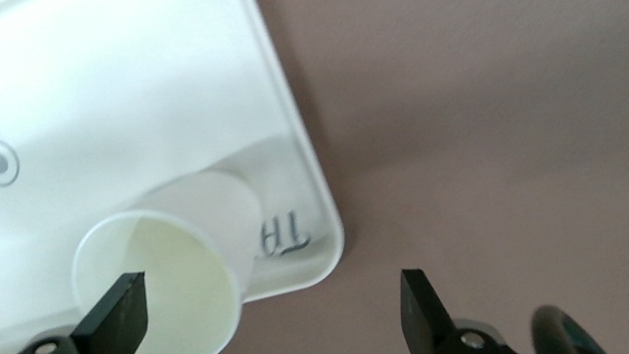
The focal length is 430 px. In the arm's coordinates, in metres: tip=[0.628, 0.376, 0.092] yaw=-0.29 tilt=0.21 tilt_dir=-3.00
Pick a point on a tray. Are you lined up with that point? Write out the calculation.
Tray: at (110, 73)
Spot straight below the gripper: (310, 193)
Gap right in the image ≈ -0.120 m
Gap up in the image ≈ 0.069 m
Image right, in the arm's axes = (cos(yaw), sin(yaw)) = (cos(-0.29), sin(-0.29)) = (0.958, -0.286)
Image up, in the arm's axes = (-sin(yaw), cos(yaw)) = (0.286, 0.958)
Move = gap right × image right + gap up × image up = -0.120 × (0.958, -0.286) + 0.069 × (0.286, 0.958) = (-0.095, 0.100) m
Goal = tip + move = (0.628, 0.376) + (-0.095, 0.100) = (0.533, 0.476) m
Length of the move = √((-0.095)² + 0.100²) = 0.138 m
Lined up (within 0.02 m)? 0.138 ≥ 0.02, so no
